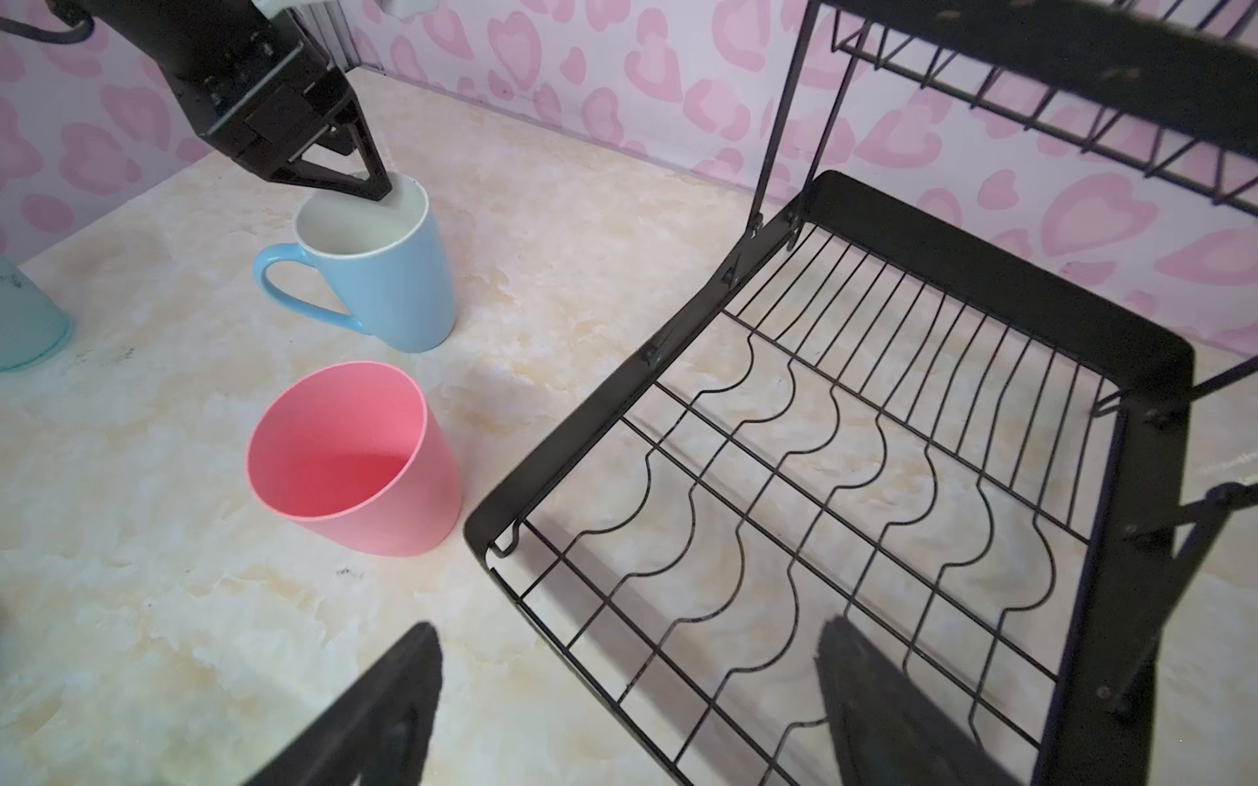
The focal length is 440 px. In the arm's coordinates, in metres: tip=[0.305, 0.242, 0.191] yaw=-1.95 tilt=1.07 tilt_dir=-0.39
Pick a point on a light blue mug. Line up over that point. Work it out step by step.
Light blue mug: at (369, 230)
Going straight down, the gripper lands at: (618, 689)
Error right in the picture ≈ -0.188 m
Error up in the picture ≈ 0.258 m
Picture right, in the arm's axes = (cos(yaw), sin(yaw)) = (cos(-1.95), sin(-1.95)) = (-0.370, -0.929)
Picture up, in the arm's axes = (-sin(yaw), cos(yaw)) = (0.929, -0.370)
Move = error right × picture right + error up × picture up = -0.188 × (-0.370, -0.929) + 0.258 × (0.929, -0.370) = (0.309, 0.079) m
Goal = tip + move = (0.305, 0.242) + (0.309, 0.079) = (0.614, 0.321) m
Length of the move = √(0.309² + 0.079²) = 0.319 m
Lined up before the move (within 0.02 m)? 0.319 ≥ 0.02, so no
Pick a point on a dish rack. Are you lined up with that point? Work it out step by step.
Dish rack: at (884, 446)
Going straight down, the gripper lands at: (618, 689)
Error right in the picture ≈ 0.181 m
Error up in the picture ≈ 0.135 m
Picture right, in the arm's axes = (cos(yaw), sin(yaw)) = (cos(-1.95), sin(-1.95)) = (-0.370, -0.929)
Picture up, in the arm's axes = (-sin(yaw), cos(yaw)) = (0.929, -0.370)
Move = error right × picture right + error up × picture up = 0.181 × (-0.370, -0.929) + 0.135 × (0.929, -0.370) = (0.058, -0.218) m
Goal = tip + move = (0.305, 0.242) + (0.058, -0.218) = (0.363, 0.024) m
Length of the move = √(0.058² + (-0.218)²) = 0.226 m
Lined up (within 0.02 m)? 0.226 ≥ 0.02, so no
